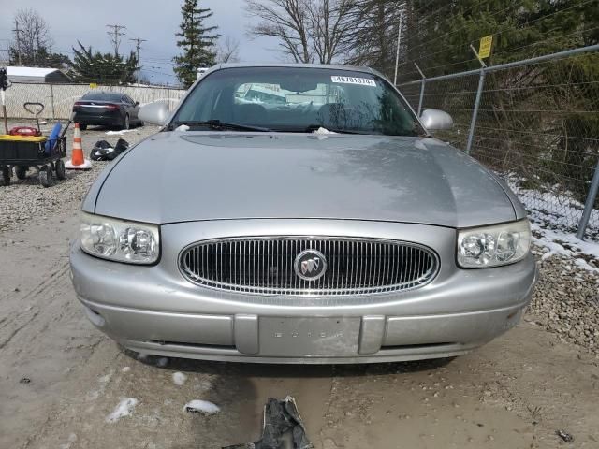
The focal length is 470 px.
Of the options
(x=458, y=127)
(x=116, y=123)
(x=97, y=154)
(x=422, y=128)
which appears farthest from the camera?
(x=116, y=123)

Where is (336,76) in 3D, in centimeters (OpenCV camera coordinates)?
(27, -109, 342)

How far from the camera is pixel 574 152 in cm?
582

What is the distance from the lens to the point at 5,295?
3168mm

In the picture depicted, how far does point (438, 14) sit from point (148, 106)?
11.5m

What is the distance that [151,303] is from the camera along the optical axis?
5.90ft

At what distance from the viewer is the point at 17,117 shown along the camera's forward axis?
24.4m

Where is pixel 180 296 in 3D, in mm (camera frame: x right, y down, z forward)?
(-458, 278, 1788)

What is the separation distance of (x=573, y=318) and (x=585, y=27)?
6326mm

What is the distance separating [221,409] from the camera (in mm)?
2055

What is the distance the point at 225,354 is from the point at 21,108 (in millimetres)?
27541

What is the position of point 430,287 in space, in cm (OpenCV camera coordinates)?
(52, 25, 185)

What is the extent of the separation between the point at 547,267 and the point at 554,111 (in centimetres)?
299

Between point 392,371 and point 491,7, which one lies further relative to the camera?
point 491,7

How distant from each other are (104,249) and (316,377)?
45.2 inches

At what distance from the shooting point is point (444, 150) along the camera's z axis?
8.89 ft

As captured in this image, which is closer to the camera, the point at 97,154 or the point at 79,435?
the point at 79,435

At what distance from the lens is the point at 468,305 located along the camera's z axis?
185cm

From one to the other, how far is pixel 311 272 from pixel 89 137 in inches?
611

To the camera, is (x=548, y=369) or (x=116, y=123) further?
(x=116, y=123)

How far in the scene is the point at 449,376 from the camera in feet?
7.70

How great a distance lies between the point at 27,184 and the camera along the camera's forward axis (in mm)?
7410

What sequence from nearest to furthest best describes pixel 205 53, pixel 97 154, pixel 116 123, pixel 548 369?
pixel 548 369
pixel 97 154
pixel 116 123
pixel 205 53
